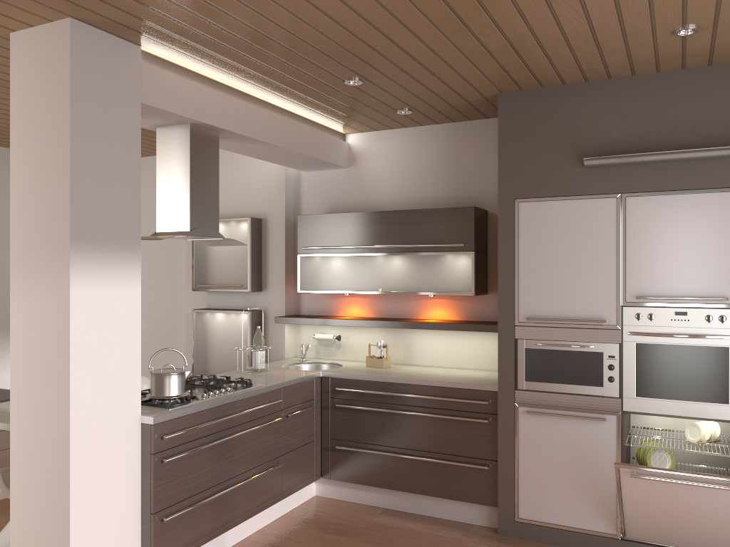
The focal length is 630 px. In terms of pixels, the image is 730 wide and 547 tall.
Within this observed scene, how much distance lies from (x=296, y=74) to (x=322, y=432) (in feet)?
7.95

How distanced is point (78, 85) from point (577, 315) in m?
2.84

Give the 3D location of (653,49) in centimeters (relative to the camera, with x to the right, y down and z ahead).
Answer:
(142, -110, 311)

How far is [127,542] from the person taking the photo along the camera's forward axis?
3.00m

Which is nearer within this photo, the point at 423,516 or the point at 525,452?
the point at 525,452

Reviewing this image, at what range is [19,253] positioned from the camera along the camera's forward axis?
2865mm

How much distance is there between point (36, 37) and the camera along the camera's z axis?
9.23ft

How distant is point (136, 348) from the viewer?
305 cm

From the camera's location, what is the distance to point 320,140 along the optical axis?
4.61 m

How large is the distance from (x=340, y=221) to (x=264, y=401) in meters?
1.49

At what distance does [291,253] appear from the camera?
5.17 meters

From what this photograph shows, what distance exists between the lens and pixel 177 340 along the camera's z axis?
19.0ft

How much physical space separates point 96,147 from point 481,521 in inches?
122

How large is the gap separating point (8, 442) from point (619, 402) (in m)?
4.52

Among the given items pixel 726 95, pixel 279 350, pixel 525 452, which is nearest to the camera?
pixel 726 95

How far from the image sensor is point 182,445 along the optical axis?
3216 millimetres

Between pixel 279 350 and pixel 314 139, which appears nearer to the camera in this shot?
pixel 314 139

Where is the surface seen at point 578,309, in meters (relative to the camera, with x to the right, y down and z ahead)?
(1.23, 0.21, 3.66)

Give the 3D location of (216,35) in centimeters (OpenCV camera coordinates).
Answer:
(-69, -110, 293)

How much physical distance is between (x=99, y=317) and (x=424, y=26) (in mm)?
1958

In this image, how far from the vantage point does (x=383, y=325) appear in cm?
453

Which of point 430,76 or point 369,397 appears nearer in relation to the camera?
point 430,76

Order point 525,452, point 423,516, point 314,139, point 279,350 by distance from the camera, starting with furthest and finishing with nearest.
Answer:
point 279,350
point 314,139
point 423,516
point 525,452
